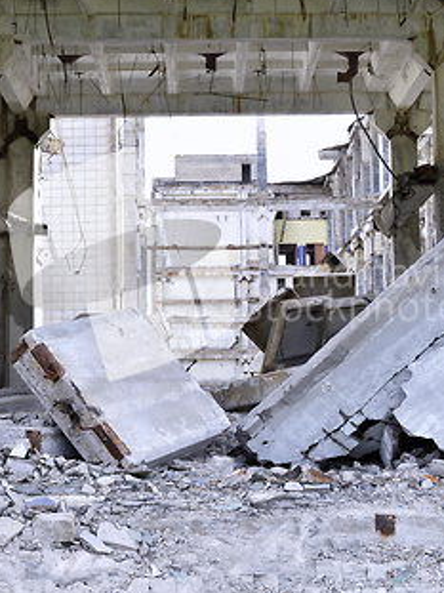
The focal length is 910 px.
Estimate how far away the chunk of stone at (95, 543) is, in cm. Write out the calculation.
Opposite edges: (81, 530), (109, 553)
Physical span ≈ 18.9 cm
Span in the image = √((109 - 81)² + (553 - 530)²) = 36 px
Depth = focal length · physical span / span in the image = 910 · 18.9 / 36 = 477.8 cm
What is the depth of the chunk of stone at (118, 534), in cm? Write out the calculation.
Opposite edges: (97, 530), (138, 543)
Physical span ≈ 22.4 cm
Span in the image = √((138 - 97)² + (543 - 530)²) = 43 px
Depth = focal length · physical span / span in the image = 910 · 22.4 / 43 = 474.0 cm
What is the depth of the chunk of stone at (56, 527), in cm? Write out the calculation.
Opposite edges: (32, 527), (75, 527)
Physical span ≈ 21.9 cm
Span in the image = 75 - 32 = 43 px
Depth = focal length · physical span / span in the image = 910 · 21.9 / 43 = 463.5 cm
